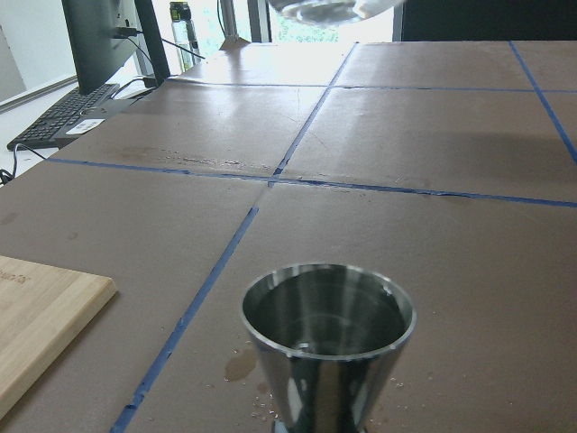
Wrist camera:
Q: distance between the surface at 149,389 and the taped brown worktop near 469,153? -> Approximately 51.2 centimetres.
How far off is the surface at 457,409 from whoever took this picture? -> Approximately 29.4 centimetres.
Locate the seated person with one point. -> There isn't a seated person in this view.
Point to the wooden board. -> 36,316
